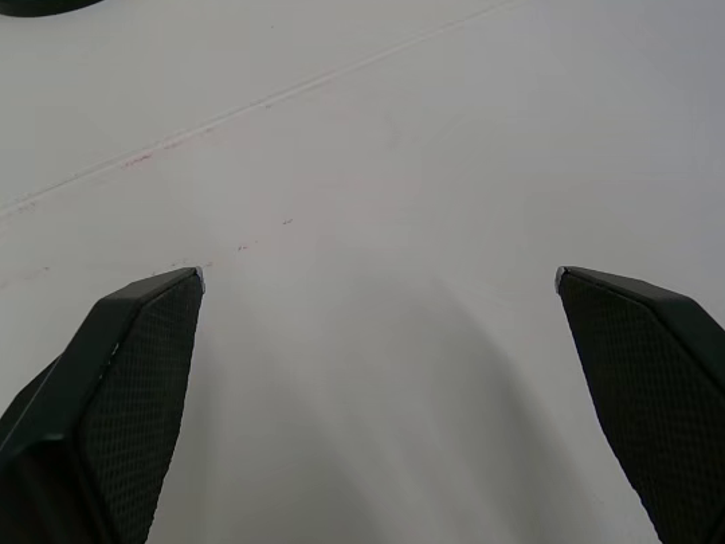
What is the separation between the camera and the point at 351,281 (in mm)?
147

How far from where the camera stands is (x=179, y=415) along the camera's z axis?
0.089 m

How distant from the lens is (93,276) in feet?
0.488

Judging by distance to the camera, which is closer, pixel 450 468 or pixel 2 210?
pixel 450 468

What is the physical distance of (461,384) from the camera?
130 mm

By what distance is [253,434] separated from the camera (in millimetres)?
121

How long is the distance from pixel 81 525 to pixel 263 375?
7.1 centimetres

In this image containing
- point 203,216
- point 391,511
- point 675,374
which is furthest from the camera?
point 203,216

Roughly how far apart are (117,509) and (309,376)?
0.070 metres

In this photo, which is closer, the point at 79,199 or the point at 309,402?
the point at 309,402

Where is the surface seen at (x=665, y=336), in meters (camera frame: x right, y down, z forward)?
(0.041, 0.009, 0.072)

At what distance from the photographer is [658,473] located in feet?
0.244

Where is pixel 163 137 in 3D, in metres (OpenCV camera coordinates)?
(-0.071, -0.048, 0.183)

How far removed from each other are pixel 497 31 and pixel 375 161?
95 millimetres

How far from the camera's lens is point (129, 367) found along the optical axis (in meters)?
0.067

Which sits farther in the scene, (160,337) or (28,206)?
(28,206)

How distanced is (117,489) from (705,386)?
0.239 feet

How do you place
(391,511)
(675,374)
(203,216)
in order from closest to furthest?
(675,374)
(391,511)
(203,216)

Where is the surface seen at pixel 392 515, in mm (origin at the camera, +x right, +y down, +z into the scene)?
(6, 52, 113)

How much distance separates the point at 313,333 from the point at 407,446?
0.121 ft

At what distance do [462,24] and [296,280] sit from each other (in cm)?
14.6

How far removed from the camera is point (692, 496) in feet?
0.224

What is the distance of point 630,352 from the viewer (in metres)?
0.081
